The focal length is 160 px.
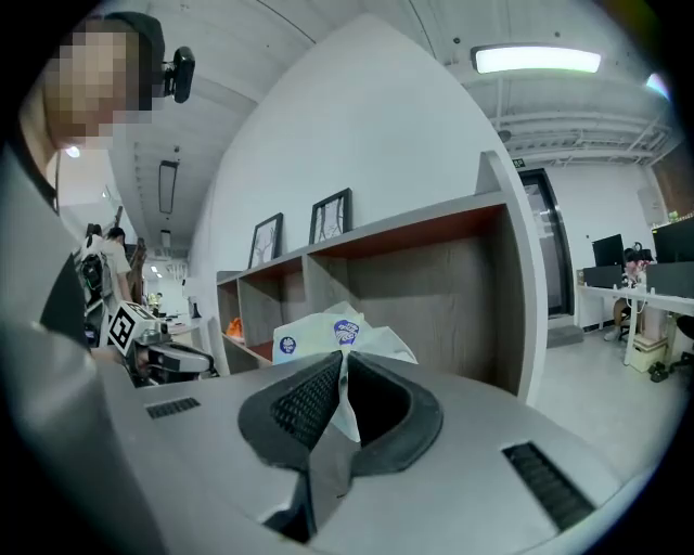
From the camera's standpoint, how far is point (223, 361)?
1.091 meters

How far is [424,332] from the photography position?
0.262m

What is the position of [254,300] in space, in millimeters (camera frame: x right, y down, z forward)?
(-278, 77, 449)

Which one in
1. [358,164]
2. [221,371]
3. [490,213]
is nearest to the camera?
[490,213]

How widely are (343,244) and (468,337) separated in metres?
0.245

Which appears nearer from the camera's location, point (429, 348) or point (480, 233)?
point (480, 233)

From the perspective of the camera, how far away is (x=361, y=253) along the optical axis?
28.3 cm

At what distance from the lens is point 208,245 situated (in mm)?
1310

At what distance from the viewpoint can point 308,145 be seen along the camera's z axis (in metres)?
0.452

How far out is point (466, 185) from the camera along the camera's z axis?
21.8 centimetres

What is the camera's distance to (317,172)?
42.2cm

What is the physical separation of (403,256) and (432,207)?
15.0 cm

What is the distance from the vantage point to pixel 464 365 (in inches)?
8.61

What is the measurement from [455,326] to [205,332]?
2.277 m

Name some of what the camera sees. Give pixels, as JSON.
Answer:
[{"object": "wrapper", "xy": [325, 334]}]

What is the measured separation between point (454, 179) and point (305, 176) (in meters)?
0.411

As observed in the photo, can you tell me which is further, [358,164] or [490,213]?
[358,164]

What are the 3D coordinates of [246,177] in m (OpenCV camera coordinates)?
(-0.577, -0.562, 0.772)
